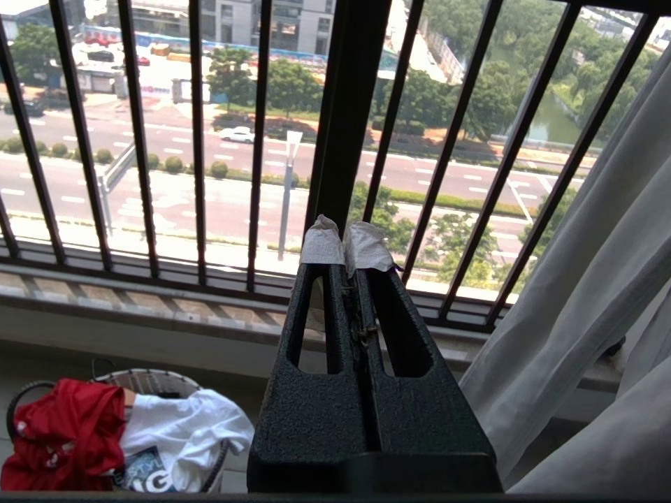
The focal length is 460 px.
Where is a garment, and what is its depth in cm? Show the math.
Position in the image: (70, 425)
Edge pixels: (17, 434), (121, 434)
Span in pixels = 121 - 17 = 104 px
Physical span ≈ 16.8 cm
Distance = focal length * physical span / span in pixels = 460 * 16.8 / 104 = 74.3 cm
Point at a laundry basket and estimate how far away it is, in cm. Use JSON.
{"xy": [148, 381], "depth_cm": 94.4}
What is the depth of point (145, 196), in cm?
102.2
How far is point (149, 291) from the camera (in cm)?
118.1
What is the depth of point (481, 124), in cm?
87.9
